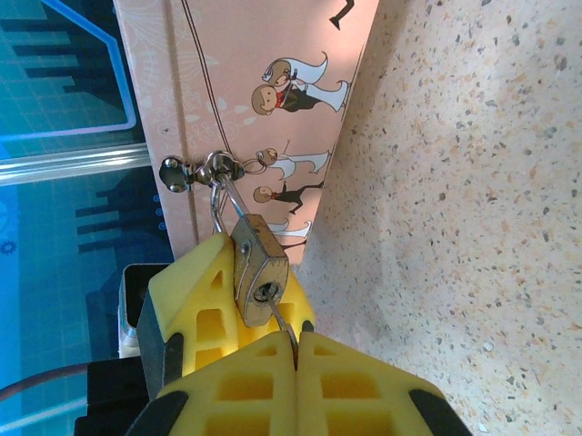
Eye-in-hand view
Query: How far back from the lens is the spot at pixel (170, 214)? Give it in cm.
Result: approximately 18.0 centimeters
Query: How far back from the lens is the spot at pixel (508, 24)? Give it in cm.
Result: approximately 10.8 centimeters
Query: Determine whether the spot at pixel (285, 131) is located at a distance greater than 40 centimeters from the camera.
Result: nope
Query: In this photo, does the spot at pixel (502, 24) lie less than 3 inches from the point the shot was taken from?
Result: nope
